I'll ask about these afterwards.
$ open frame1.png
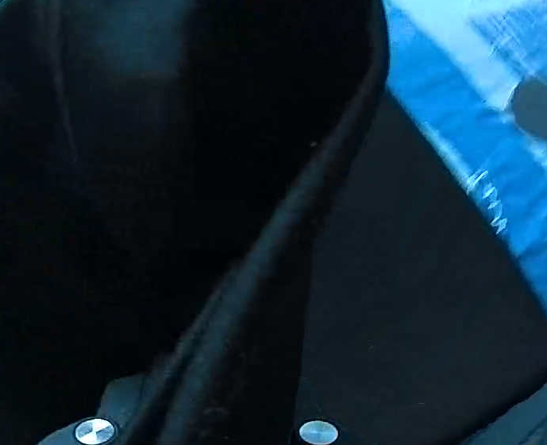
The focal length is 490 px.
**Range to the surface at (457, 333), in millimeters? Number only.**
159

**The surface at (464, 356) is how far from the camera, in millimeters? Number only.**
155

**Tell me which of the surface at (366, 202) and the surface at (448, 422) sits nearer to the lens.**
surface at (448, 422)

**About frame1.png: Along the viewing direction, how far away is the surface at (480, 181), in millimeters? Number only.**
238

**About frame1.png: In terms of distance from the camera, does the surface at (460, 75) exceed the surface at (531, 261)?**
yes

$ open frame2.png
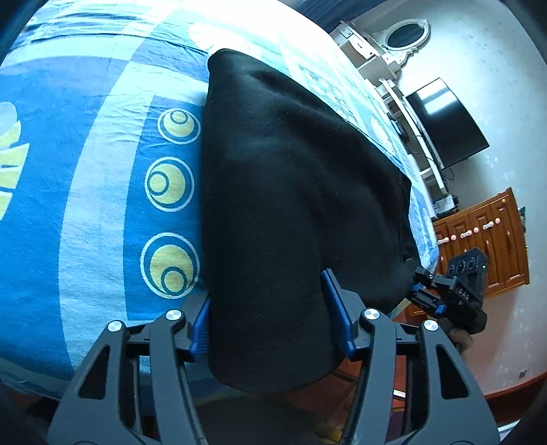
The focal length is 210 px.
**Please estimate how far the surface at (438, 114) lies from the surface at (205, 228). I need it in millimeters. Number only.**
2143

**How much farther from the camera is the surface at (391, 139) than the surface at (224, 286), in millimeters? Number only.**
500

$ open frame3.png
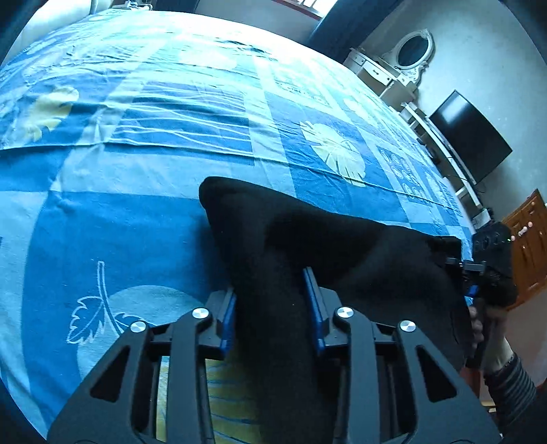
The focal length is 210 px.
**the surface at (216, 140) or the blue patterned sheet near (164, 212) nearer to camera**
blue patterned sheet near (164, 212)

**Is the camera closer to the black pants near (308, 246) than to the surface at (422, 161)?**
yes

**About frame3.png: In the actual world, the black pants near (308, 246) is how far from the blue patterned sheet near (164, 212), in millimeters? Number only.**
100

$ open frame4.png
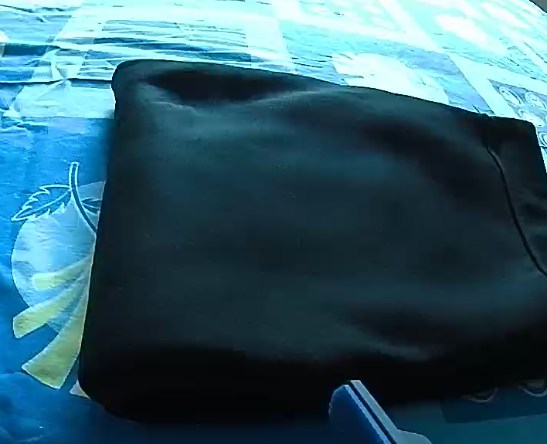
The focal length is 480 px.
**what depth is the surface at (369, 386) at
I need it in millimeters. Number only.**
170

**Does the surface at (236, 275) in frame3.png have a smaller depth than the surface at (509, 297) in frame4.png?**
yes

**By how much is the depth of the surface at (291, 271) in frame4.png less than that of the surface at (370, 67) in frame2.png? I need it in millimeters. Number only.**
1447

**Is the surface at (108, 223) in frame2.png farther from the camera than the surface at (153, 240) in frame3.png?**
no

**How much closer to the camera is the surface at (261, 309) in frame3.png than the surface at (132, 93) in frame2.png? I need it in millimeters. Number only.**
22

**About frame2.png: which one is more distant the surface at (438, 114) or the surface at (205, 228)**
surface at (438, 114)

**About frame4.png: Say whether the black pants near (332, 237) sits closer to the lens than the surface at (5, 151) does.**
yes

